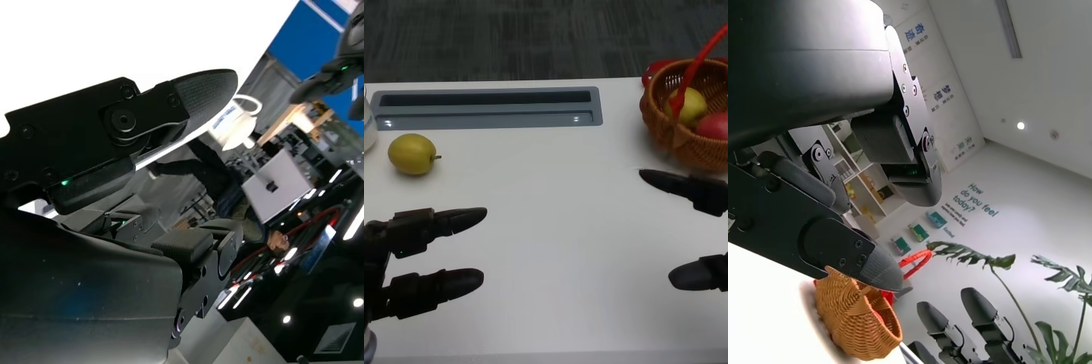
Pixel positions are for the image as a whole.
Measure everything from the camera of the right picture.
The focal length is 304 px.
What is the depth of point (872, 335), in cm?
44.9
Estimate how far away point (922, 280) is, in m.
3.244
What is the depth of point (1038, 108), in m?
3.031
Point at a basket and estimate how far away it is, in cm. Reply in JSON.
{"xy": [857, 318], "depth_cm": 45.5}
